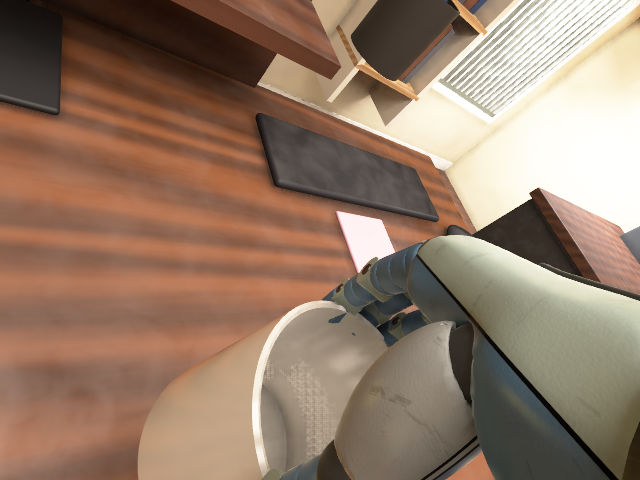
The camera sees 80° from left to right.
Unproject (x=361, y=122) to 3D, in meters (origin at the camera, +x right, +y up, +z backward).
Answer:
(0.262, 0.741, -2.414)

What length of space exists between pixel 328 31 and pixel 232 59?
146.7 centimetres

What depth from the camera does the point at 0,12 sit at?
14.42 inches

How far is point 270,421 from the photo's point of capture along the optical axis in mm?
220

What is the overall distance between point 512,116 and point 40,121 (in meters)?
3.09

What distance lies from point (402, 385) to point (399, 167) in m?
0.70

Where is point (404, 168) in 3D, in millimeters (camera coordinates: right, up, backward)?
(166, 140, -751)

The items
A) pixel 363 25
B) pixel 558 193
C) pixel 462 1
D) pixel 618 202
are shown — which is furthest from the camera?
pixel 558 193

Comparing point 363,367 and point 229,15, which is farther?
point 229,15

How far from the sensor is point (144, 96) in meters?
0.44

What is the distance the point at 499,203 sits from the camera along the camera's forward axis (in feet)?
9.28

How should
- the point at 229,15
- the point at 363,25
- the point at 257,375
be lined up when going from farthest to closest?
the point at 363,25, the point at 229,15, the point at 257,375

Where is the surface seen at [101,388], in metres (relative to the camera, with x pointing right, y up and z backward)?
(-0.151, -0.103, -0.265)

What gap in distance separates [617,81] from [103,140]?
2.97m

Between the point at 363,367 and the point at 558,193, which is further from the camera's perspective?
the point at 558,193

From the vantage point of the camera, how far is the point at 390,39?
485mm

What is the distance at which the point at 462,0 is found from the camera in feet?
5.28

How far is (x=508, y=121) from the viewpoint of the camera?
2.83 m

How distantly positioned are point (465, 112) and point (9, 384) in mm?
2832

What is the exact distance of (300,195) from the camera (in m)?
0.52

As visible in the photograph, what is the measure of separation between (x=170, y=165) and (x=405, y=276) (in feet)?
1.15

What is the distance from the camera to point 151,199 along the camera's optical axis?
37.0 cm

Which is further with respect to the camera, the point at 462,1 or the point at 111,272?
the point at 462,1
